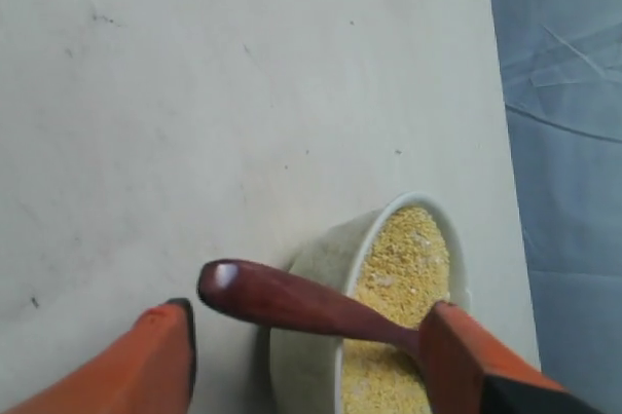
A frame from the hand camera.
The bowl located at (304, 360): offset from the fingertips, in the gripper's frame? It's 3 millimeters left, 38 millimeters down and 40 millimeters forward in the gripper's frame.
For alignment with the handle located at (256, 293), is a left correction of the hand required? Yep.
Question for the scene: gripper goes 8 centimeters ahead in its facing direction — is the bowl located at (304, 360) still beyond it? Nope.
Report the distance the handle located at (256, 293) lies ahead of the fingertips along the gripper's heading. The handle located at (256, 293): 6 millimeters.
